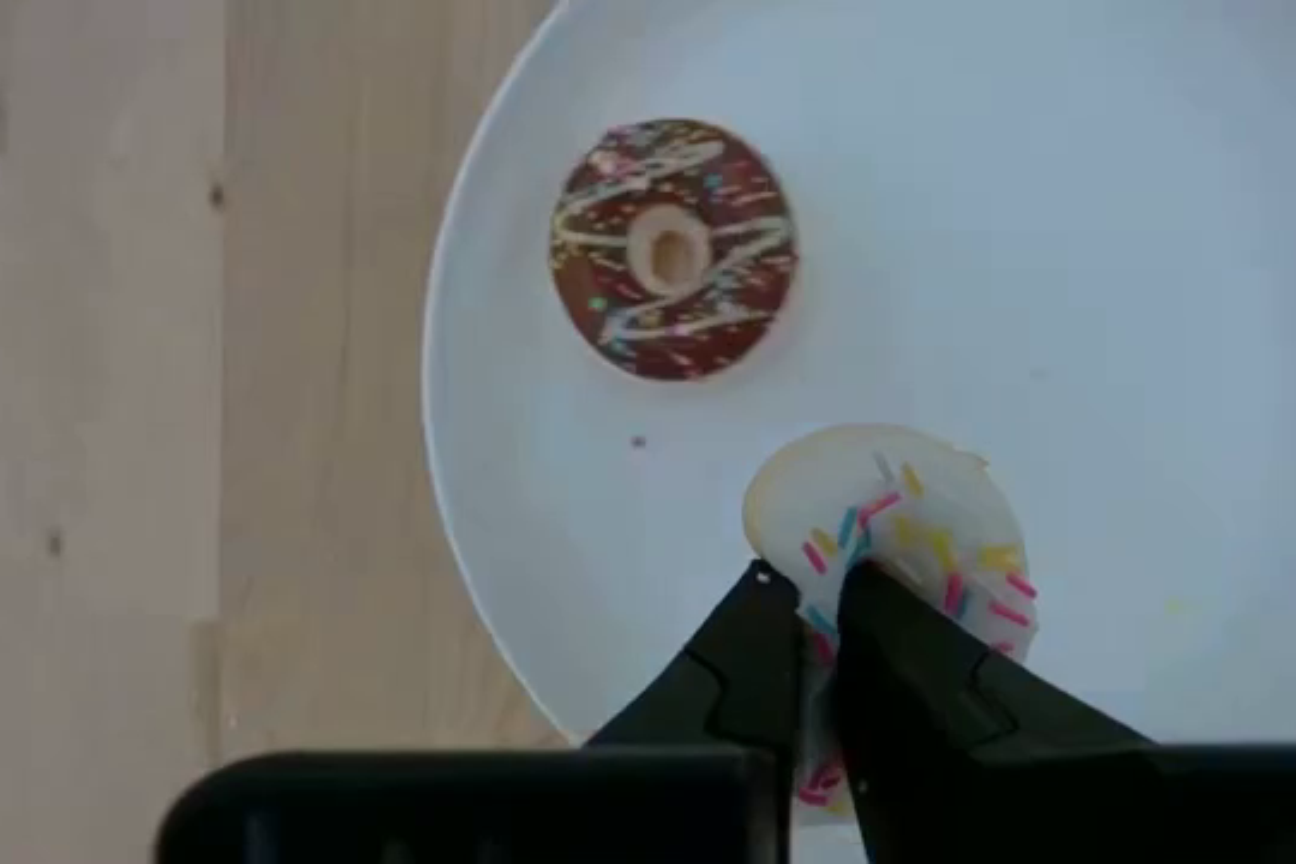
What's the grasp width for the small brown donut in mm? A rough figure will do. Just the number.
Answer: 44
Quick check: how far is the small brown donut at pixel (670, 219) from the white plate at pixel (1141, 200) in mm? A rough figure will do. Just the number.
Answer: 90
What distance separates the small brown donut from the camera in mm? A rough figure will do. Just the number.
Answer: 139
I'd like the distance from the camera to the white plate. Answer in mm. A rough figure will do. Just the number.
Answer: 148
